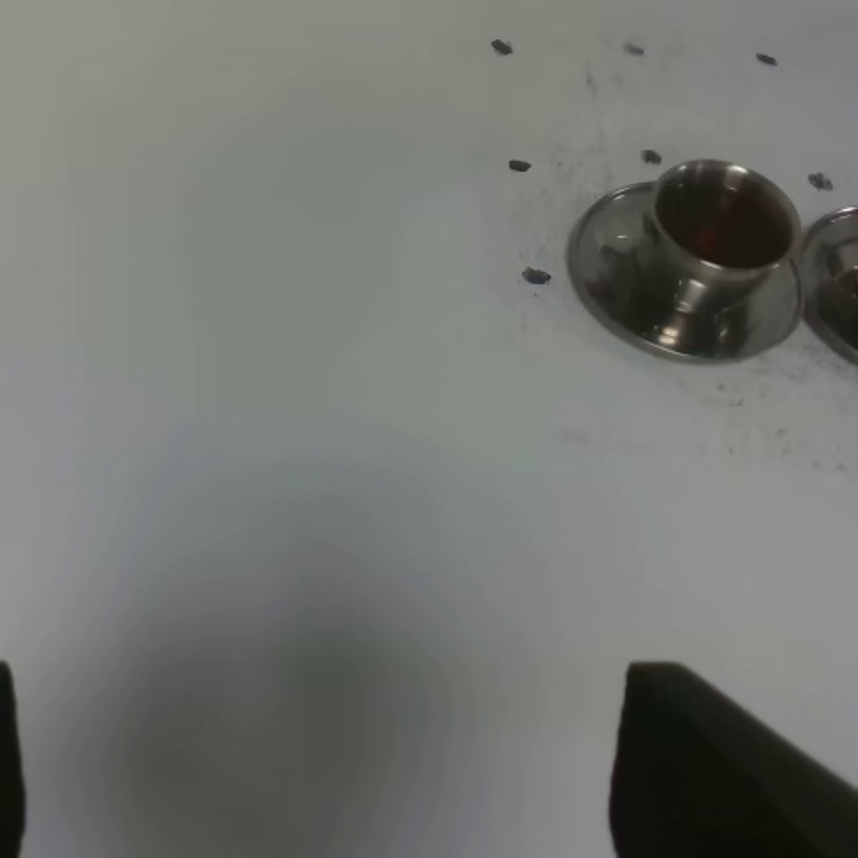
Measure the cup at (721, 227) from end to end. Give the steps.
Actual span ≈ 6.1 cm
Edges: (707, 312), (732, 164)
Span in pixels = √((732 − 707)² + (312 − 164)²) = 150 px
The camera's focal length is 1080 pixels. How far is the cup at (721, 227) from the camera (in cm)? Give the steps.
Depth = focal length × actual span / span in pixels = 1080 × 6.1 / 150 = 43.9 cm
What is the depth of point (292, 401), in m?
0.394
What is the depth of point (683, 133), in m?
0.487
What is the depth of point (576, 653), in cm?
35.1
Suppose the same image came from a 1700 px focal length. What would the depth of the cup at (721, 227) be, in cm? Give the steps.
Depth = focal length × actual span / span in pixels = 1700 × 6.1 / 150 = 69.1 cm
